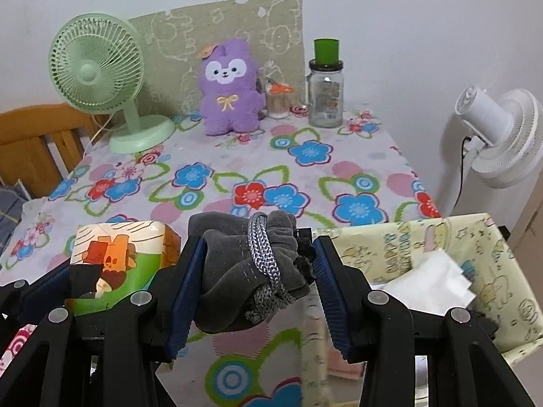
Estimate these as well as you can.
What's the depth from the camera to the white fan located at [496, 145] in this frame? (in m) Approximately 0.550 meters.
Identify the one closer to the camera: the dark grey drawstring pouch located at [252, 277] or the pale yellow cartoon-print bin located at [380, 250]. The dark grey drawstring pouch is in front.
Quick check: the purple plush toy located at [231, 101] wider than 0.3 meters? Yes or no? no
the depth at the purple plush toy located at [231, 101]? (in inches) Close to 23.4 inches.
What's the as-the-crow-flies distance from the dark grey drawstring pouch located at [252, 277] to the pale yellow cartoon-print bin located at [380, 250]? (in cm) They're about 18.5 centimeters apart.
